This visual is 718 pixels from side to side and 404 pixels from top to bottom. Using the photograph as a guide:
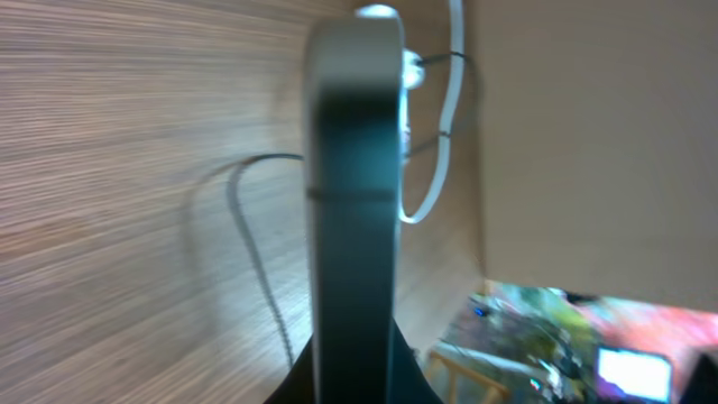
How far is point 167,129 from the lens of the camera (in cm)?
28.3

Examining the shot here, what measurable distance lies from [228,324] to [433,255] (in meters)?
0.422

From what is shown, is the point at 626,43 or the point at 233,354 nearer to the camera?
the point at 233,354

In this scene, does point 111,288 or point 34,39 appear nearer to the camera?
point 34,39

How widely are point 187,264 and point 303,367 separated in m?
0.270

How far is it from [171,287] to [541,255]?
76.9cm

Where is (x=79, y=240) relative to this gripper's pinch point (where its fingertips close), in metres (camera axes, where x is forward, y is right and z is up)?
(0.146, -0.188, 0.008)

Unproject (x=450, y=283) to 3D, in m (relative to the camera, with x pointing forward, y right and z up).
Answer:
(0.739, 0.184, -0.164)

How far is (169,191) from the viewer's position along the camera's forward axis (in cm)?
28.7

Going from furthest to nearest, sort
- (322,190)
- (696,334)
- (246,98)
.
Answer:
1. (696,334)
2. (246,98)
3. (322,190)

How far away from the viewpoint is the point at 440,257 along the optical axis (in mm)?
693

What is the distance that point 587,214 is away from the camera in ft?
2.409

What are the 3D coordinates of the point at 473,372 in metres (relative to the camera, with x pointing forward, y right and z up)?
(1.836, 0.578, -0.859)

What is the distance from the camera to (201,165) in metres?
0.307

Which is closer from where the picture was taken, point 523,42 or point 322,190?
point 322,190

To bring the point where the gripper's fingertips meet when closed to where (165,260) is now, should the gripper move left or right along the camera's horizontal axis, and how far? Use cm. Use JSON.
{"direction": "left", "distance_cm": 15.4}

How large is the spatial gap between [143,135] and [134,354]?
16.5cm

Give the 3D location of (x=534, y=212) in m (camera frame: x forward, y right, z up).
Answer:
(0.797, 0.384, -0.022)

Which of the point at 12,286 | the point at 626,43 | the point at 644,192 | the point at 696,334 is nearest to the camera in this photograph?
the point at 12,286

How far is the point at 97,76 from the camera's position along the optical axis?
0.245m

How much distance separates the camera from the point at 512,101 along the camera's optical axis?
759 mm

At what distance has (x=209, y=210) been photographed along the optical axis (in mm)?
315

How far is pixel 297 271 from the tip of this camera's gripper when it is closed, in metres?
0.318

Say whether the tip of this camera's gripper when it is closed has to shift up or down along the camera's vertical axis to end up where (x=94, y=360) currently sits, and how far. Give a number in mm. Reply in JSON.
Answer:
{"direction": "down", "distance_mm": 77}

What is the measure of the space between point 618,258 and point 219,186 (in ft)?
2.526

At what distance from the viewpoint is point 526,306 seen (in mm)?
2294

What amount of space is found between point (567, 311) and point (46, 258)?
2.500 m
